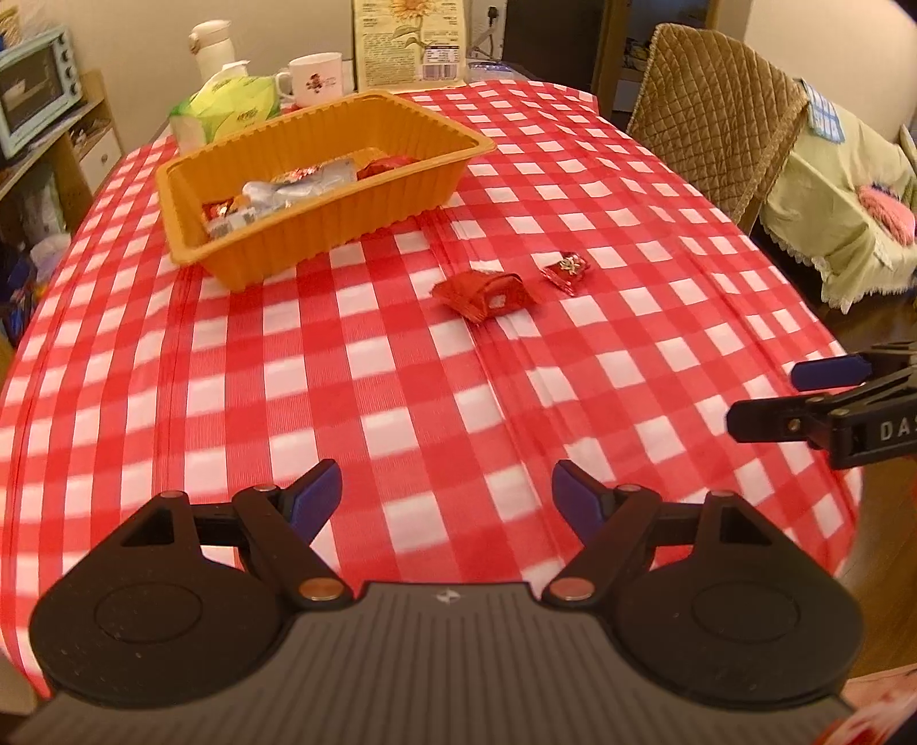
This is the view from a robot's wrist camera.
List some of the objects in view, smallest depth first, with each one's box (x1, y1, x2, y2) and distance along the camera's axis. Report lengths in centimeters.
- red snack packet: [432, 270, 535, 323], 27.2 cm
- red snack packet: [542, 252, 589, 296], 31.1 cm
- red wrapped candy: [202, 195, 249, 223], 34.5 cm
- red snack packet: [202, 198, 234, 222], 34.6 cm
- red snack packet: [357, 155, 417, 180], 37.1 cm
- green tissue pack: [170, 74, 280, 155], 42.9 cm
- orange plastic basket: [156, 91, 495, 291], 43.9 cm
- white thermos: [189, 20, 236, 83], 44.2 cm
- white mug: [275, 53, 343, 108], 51.8 cm
- yellow sunflower package: [354, 0, 466, 92], 56.3 cm
- brown quilted chair: [628, 23, 808, 233], 67.5 cm

